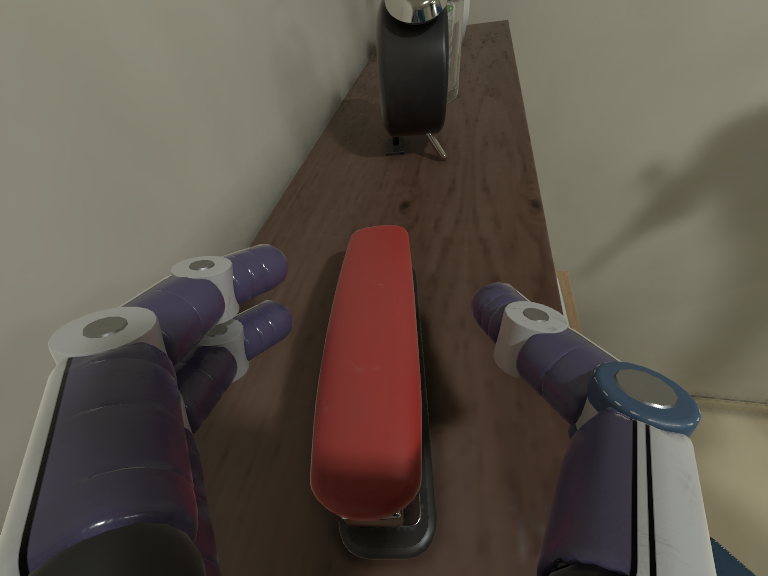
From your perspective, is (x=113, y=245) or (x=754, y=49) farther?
(x=754, y=49)

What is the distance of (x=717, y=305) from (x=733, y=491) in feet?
2.628

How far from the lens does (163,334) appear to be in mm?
75

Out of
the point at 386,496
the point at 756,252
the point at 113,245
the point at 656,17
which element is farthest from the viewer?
the point at 756,252

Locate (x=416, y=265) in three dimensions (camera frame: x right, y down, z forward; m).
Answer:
(0.021, -0.015, 0.224)

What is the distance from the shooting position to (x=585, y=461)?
0.202 ft

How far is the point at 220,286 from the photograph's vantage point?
0.318ft

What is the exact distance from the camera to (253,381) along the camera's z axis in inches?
7.22

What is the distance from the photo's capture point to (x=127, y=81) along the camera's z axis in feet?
0.550

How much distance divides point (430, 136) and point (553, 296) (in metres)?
0.180

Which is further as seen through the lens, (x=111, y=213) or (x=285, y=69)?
(x=285, y=69)

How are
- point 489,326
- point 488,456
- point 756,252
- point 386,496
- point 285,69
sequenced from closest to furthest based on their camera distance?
point 386,496, point 489,326, point 488,456, point 285,69, point 756,252

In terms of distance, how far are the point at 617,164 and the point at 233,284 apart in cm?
93.3

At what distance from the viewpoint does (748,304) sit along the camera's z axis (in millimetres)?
1012

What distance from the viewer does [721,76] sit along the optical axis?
2.042 feet

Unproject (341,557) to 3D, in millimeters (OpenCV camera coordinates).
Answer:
(-16, 102, 128)

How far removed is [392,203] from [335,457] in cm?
21.3

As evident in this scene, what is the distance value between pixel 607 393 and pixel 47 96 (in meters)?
0.219

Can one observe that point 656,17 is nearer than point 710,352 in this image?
Yes

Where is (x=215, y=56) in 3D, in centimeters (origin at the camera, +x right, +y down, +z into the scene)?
(-11.2, -15.3, 22.4)

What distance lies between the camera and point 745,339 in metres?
1.126

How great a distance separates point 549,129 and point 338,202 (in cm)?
67.1

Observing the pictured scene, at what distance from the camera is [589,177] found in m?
0.810
